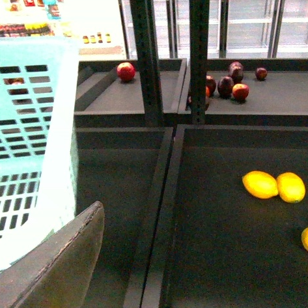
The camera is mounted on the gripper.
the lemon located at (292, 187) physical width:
6.3 cm
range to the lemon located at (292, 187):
64.2 cm
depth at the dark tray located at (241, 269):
51.0 cm
